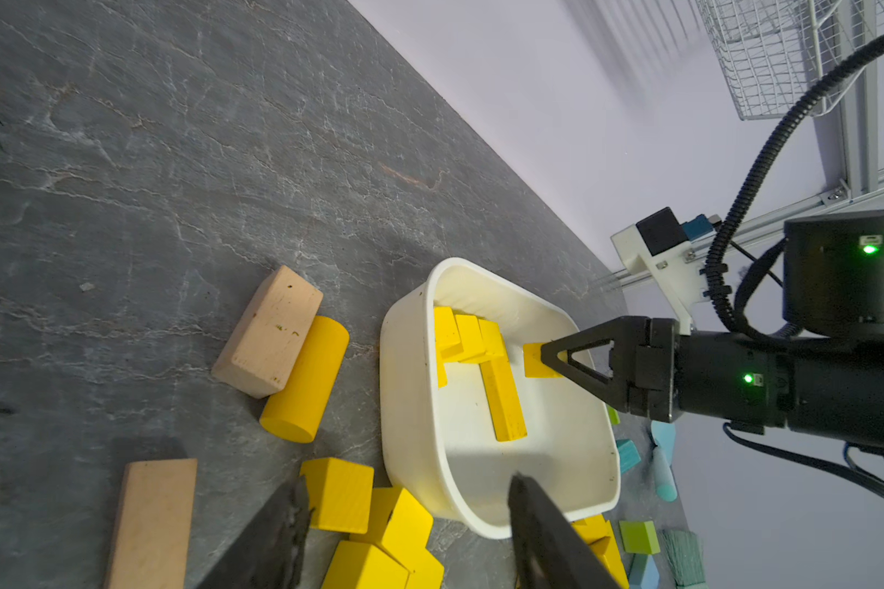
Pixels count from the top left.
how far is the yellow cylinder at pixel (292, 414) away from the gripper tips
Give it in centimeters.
around 10.2 cm
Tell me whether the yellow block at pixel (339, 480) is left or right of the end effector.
left
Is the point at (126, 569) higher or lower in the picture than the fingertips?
lower
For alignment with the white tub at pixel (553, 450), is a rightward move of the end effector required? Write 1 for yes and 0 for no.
1
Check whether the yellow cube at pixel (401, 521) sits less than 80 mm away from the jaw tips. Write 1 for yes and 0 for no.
0
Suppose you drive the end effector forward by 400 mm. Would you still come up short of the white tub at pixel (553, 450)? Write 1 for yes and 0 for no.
0
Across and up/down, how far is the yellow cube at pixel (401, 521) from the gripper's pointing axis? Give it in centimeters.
0.1 cm right, 10.7 cm down
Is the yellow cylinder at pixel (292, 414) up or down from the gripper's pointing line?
down
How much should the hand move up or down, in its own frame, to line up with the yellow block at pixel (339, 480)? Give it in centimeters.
7.5 cm down
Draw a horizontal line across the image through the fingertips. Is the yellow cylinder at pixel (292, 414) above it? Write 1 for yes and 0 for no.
1
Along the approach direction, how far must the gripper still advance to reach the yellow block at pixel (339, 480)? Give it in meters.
around 0.063 m
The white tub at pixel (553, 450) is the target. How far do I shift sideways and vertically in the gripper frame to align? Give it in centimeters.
15.7 cm right, 21.7 cm down
